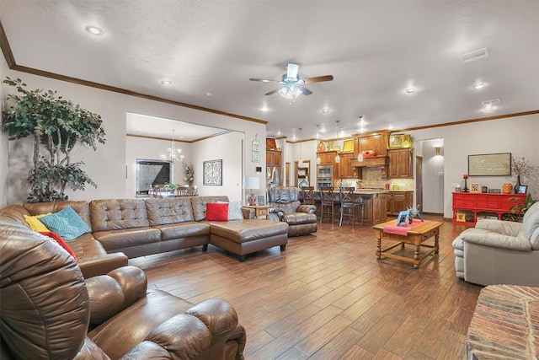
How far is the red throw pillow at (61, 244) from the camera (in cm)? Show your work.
Endpoints: (40, 231), (76, 259)
Actual size ≈ 38.6 cm
Size in the image = sqrt((76 - 40)^2 + (259 - 231)^2) = 46 px
Focal length ≈ 240 px
Depth = focal length * actual size / size in the image = 240 * 38.6 / 46 = 201.4 cm
